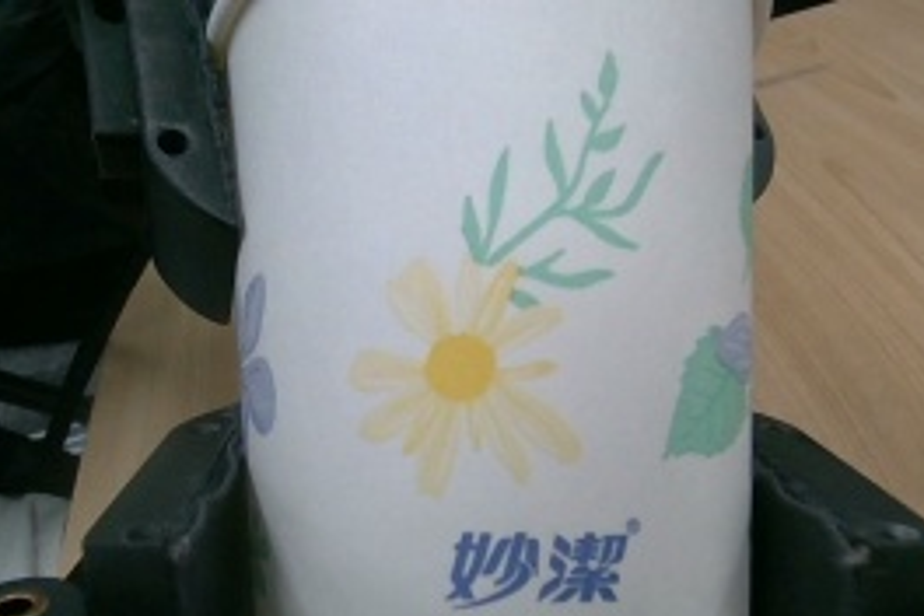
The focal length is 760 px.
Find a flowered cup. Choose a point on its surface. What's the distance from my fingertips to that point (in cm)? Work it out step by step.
Where the fingertips would meet: pixel (474, 464), depth: about 11.2 cm
Flowered cup: pixel (495, 145), depth: about 6.9 cm
Forward = object depth - fingertip depth = 6.9 - 11.2 = -4.3 cm
Right of the fingertips: about -0.1 cm
Down from the fingertips: about -3.2 cm
Distance = sqrt(forward^2 + right^2 + down^2) = sqrt((-4.3)^2 + (-0.1)^2 + (-3.2)^2) = 5.4 cm
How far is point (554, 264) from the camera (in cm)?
7.0
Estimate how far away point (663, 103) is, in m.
0.071
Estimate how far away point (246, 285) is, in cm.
8.3
